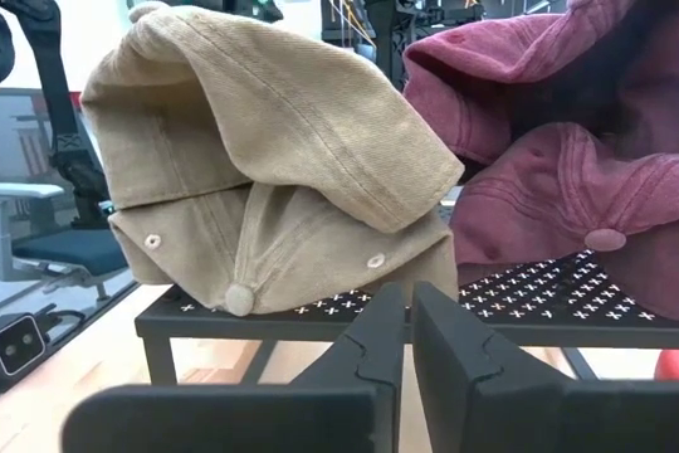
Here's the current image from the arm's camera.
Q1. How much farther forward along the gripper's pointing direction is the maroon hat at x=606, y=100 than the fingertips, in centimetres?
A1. 18.1 cm

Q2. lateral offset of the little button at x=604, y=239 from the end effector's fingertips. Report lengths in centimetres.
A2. 12.1 cm right

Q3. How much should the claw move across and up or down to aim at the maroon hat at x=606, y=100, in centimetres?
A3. 14.2 cm right / 4.1 cm up

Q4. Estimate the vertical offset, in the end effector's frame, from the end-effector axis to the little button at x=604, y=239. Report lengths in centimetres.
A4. 3.1 cm down

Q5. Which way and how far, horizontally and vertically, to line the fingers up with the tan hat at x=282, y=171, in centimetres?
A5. 5.2 cm left / 1.4 cm up

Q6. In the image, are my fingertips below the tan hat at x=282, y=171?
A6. yes

